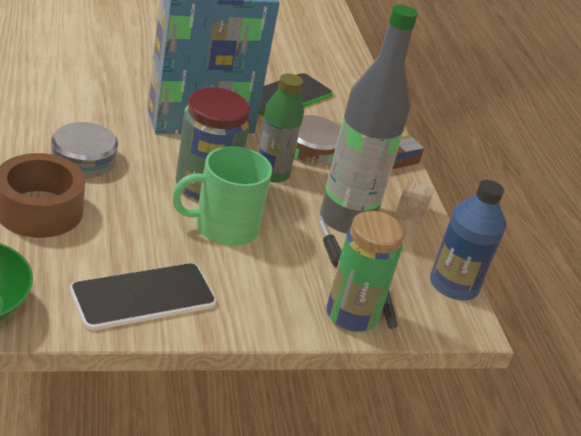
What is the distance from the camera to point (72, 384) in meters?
1.945

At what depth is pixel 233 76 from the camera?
1314 mm

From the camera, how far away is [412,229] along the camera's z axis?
4.177 feet

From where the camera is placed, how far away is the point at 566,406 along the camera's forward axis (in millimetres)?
2156

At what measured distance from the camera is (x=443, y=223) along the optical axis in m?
1.297

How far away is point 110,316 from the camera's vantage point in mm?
1034

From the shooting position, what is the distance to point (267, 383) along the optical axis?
2044 mm

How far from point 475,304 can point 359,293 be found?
19.5 cm

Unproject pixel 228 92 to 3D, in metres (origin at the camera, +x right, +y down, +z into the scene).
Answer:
(-0.078, -0.158, 1.210)

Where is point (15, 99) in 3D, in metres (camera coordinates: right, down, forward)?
(-0.385, -0.167, 1.343)

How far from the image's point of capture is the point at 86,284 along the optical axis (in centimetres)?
106.6

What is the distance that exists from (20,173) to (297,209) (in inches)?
13.95

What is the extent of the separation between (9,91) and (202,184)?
1.236 feet

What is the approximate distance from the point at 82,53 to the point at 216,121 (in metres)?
0.415

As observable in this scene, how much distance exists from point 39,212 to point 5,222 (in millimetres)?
51

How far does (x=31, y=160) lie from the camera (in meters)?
1.160

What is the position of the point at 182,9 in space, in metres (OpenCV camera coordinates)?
(-0.138, -0.267, 1.228)
